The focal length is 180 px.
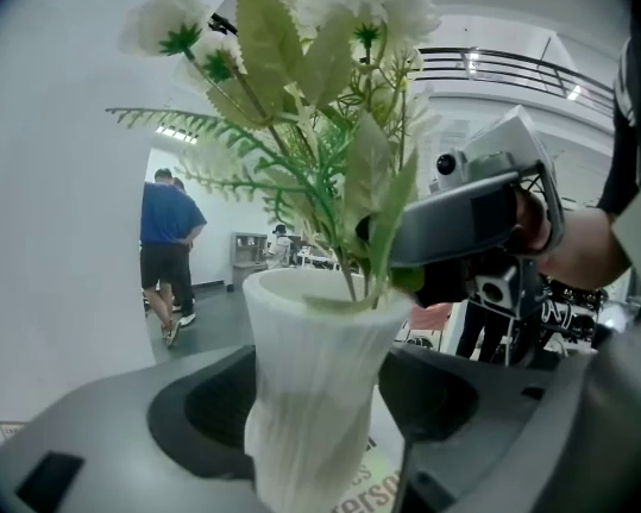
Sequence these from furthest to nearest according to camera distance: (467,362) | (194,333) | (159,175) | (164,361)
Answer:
(194,333) > (159,175) > (164,361) > (467,362)

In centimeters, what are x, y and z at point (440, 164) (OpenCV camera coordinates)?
(10.1, -7.6, 12.4)

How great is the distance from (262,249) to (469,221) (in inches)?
151.68

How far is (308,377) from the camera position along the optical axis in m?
0.062

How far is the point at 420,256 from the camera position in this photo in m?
0.070

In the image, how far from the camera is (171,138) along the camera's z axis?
191.8 centimetres

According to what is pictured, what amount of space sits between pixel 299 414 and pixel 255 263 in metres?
3.839

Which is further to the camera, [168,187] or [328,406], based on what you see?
[168,187]

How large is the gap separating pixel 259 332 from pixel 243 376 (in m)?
0.022

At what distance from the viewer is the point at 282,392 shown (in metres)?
0.066

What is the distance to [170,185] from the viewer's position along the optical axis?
1277mm

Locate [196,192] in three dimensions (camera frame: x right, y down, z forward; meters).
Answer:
(-2.010, -1.049, 2.469)

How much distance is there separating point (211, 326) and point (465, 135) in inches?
141.46

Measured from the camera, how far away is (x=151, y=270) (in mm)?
1254

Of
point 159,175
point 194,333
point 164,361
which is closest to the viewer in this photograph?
point 164,361

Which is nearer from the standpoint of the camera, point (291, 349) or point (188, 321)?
point (291, 349)

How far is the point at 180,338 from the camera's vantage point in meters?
1.438

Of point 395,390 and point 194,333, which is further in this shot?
point 194,333

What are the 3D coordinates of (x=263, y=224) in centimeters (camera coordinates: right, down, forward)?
(-126.3, -71.3, 381.7)

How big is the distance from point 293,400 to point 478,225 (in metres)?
0.111

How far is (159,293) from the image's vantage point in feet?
4.374

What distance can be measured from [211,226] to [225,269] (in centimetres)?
85.5

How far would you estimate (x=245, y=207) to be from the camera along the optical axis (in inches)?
131.84
